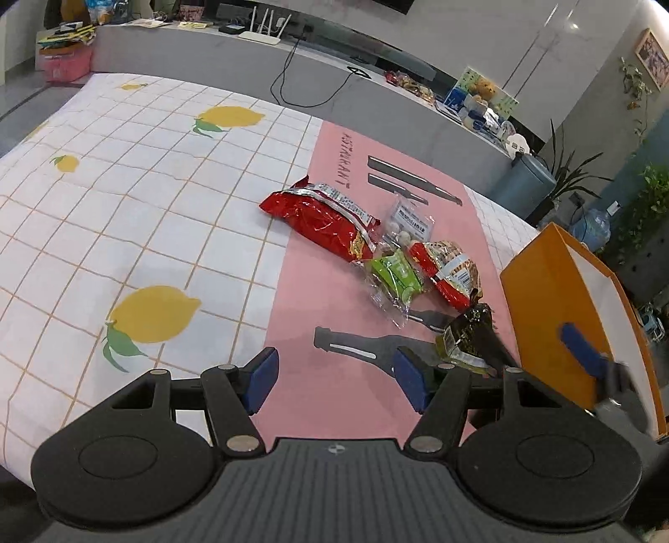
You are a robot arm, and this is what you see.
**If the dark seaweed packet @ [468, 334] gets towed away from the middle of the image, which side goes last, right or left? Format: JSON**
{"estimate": "left"}

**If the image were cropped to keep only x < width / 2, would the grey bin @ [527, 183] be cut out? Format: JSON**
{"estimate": "yes"}

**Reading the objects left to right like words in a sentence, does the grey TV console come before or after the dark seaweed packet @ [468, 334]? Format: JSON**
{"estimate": "before"}

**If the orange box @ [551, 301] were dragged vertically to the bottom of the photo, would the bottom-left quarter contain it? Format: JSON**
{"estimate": "no"}

